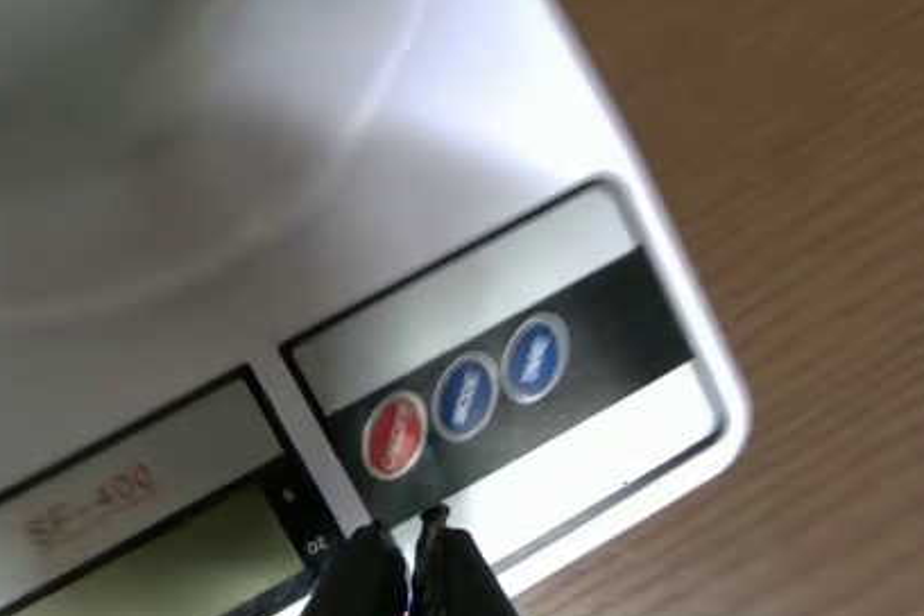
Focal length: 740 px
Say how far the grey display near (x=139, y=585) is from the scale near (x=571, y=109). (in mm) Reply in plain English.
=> Between the grey display near (x=139, y=585) and the scale near (x=571, y=109), the distance is 114 millimetres.
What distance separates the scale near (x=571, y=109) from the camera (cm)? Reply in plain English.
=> Measured from the camera, the scale near (x=571, y=109) is 13.5 centimetres away.
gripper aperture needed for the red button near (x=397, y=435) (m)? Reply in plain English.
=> Measured across, the red button near (x=397, y=435) comes to 0.011 metres.
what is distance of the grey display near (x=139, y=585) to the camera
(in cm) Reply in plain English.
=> Measured from the camera, the grey display near (x=139, y=585) is 12.6 centimetres away.
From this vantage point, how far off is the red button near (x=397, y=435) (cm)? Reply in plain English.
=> The depth of the red button near (x=397, y=435) is 13.2 centimetres.
